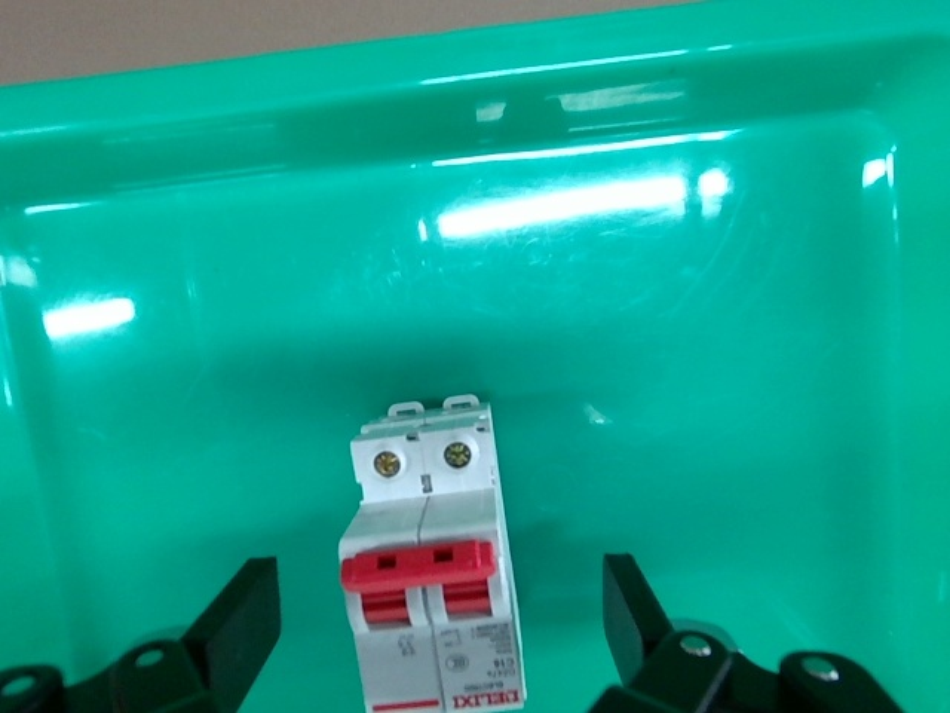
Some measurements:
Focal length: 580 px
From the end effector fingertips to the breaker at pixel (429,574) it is 40 millimeters.
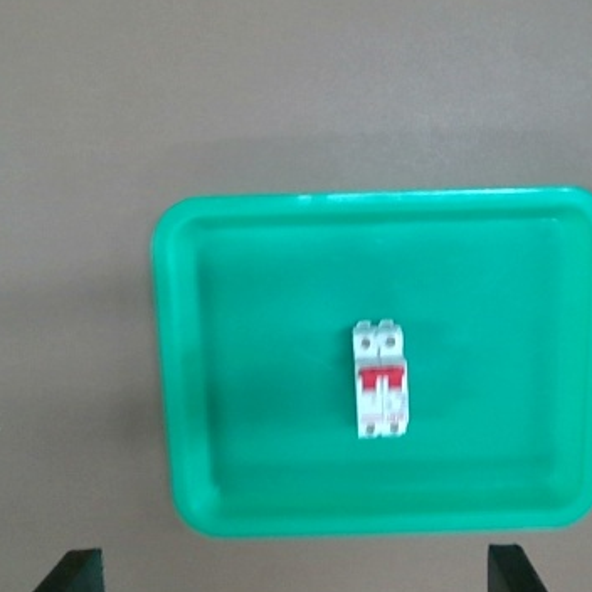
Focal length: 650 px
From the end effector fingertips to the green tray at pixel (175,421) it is 359 millimeters.
